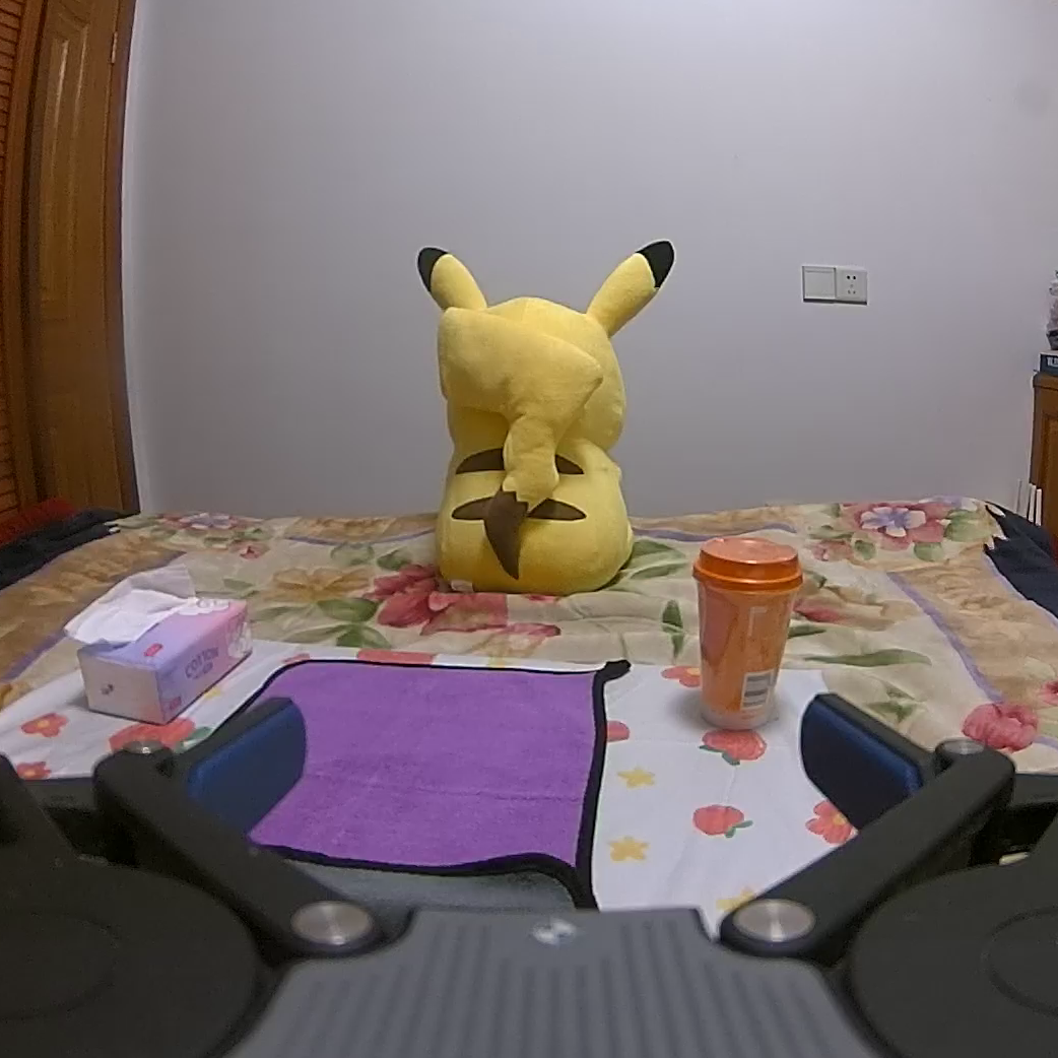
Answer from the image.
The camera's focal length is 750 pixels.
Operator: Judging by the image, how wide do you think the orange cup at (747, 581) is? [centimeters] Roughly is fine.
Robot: ~7 cm.
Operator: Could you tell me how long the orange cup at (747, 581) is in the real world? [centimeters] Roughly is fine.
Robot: ~15 cm.
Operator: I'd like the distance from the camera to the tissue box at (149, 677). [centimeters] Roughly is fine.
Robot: ~52 cm.
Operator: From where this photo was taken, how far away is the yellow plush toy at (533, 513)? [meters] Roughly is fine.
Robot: ~0.86 m.
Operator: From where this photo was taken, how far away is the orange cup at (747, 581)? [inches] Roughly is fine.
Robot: ~20 in.
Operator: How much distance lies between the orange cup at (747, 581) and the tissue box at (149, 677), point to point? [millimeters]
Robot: ~462 mm.
